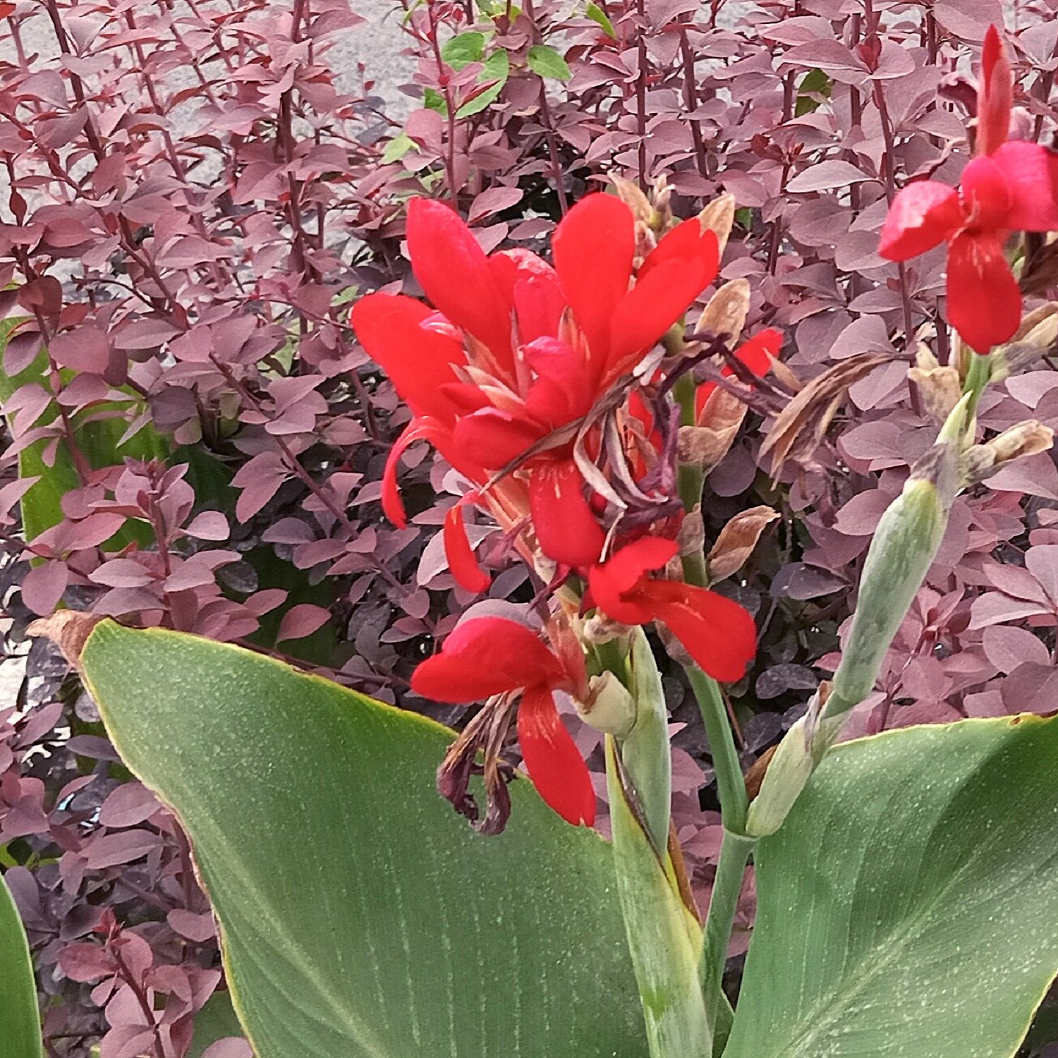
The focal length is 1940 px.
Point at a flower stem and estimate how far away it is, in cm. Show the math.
Pixel: (716, 742)
Edge pixels: (688, 375), (711, 1018)
Size in the image = √((711 − 688)² + (1018 − 375)²) = 643 px
Real size ≈ 20.9 cm
Depth = focal length × real size / size in the image = 1940 × 20.9 / 643 = 63.1 cm
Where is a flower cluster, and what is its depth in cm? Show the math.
Pixel: (547, 439)
Edge pixels: (568, 210), (585, 819)
Size in the image = √((585 − 568)² + (819 − 210)²) = 609 px
Real size ≈ 16.7 cm
Depth = focal length × real size / size in the image = 1940 × 16.7 / 609 = 53.2 cm
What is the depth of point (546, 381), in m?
0.513
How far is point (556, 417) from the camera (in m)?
0.520
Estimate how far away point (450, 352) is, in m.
0.546
